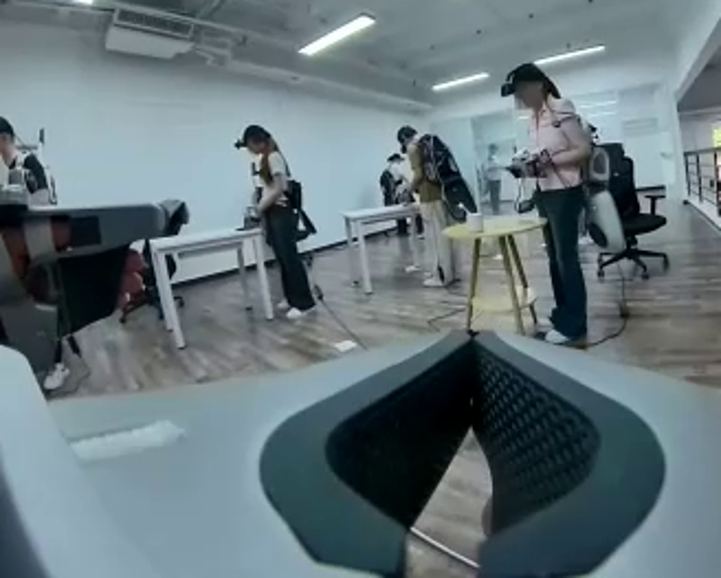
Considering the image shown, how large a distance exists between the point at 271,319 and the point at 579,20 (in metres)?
6.202

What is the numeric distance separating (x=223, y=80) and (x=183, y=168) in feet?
4.282

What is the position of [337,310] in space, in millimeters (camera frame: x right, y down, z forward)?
(-190, 180, 2927)

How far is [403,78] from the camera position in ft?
17.799

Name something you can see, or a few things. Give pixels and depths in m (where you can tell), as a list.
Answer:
- person (557, 174): 1.355 m
- round yellow table (493, 225)

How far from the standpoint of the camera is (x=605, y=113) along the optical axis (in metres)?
3.982

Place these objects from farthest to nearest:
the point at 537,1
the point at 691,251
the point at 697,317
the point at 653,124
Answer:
the point at 653,124, the point at 537,1, the point at 691,251, the point at 697,317

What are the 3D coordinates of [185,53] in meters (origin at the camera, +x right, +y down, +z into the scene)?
(-2.496, -2.718, 3.624)

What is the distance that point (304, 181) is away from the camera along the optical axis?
520.6 centimetres

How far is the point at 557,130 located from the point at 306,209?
175.09 inches

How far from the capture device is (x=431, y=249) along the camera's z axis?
2.953 meters

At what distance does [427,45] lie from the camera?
4845mm

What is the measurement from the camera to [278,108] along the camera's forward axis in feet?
15.330

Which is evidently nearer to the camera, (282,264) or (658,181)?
(282,264)

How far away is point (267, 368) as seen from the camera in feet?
7.045

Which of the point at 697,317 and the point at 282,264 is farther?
the point at 282,264

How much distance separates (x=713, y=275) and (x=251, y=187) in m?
5.294

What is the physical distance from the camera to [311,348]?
2.324 meters
